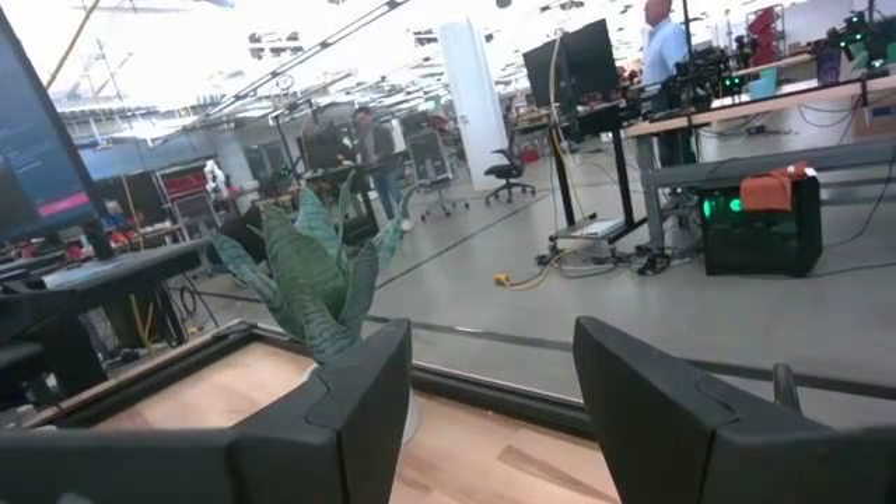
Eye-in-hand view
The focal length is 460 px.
the small potted plant distance from fingertips - 11.2 inches
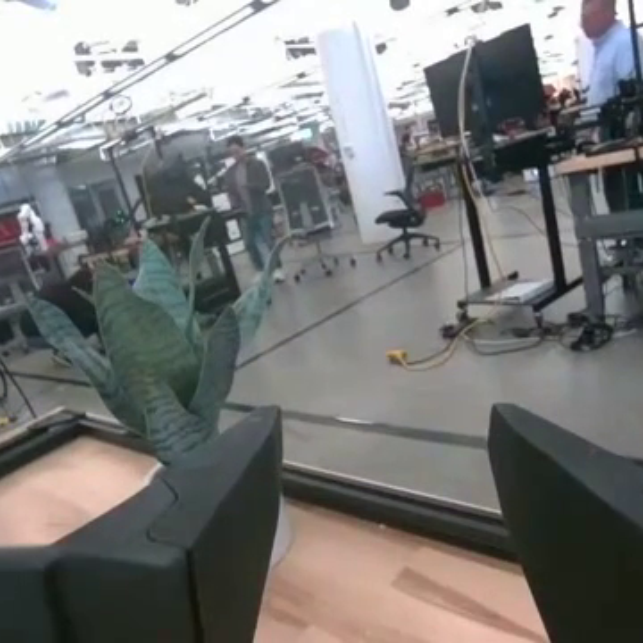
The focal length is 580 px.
the small potted plant distance from fingertips - 11.2 inches
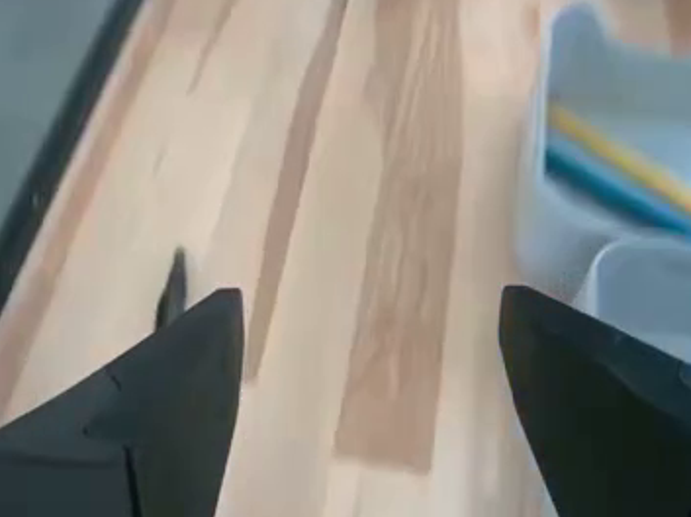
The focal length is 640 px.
the yellow pencil distance from fingertips - 12.7 inches
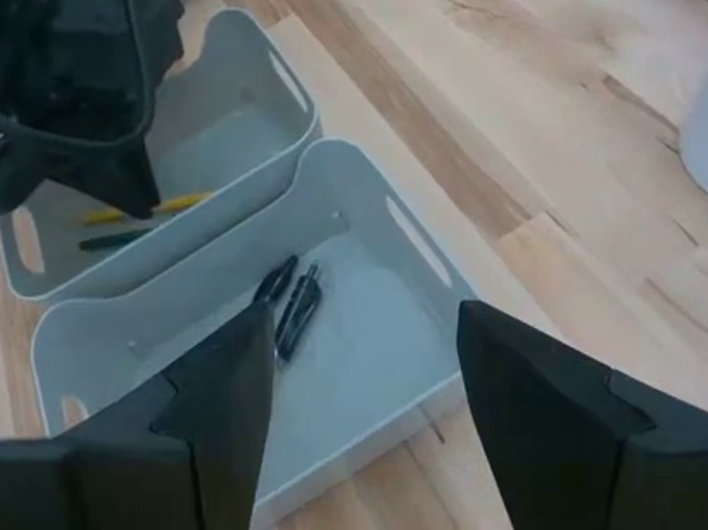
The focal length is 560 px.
the adjoining tray at pixel (x=370, y=378) distance from fingertips - 8.1 inches
